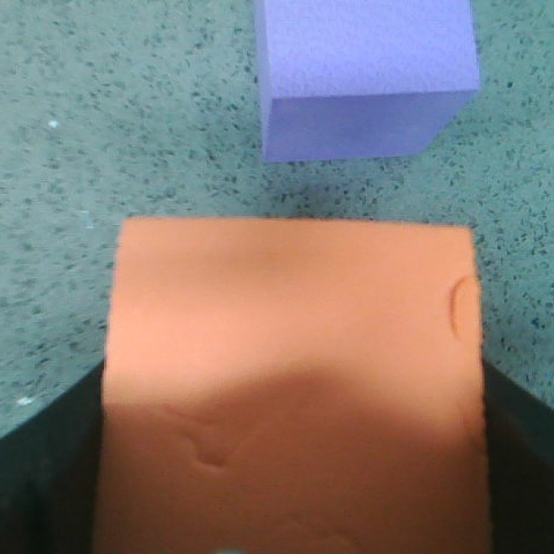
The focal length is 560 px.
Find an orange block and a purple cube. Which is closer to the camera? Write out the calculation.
Orange block: at (294, 374), depth ~ 9.0 cm
Purple cube: at (366, 77), depth ~ 16.1 cm
Comparison: 9.0 < 16.1
Answer: orange block
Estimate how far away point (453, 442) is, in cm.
9.0
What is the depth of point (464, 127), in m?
0.226
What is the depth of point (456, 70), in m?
0.163
